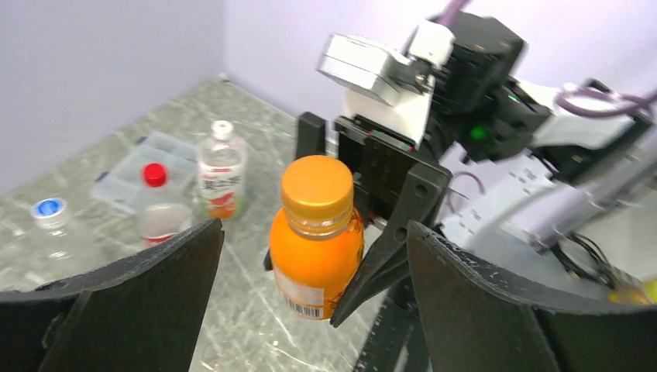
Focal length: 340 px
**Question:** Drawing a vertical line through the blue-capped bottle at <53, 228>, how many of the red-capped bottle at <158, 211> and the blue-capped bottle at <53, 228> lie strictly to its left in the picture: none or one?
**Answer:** none

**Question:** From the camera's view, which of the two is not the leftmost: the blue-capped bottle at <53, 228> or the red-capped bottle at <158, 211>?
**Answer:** the red-capped bottle

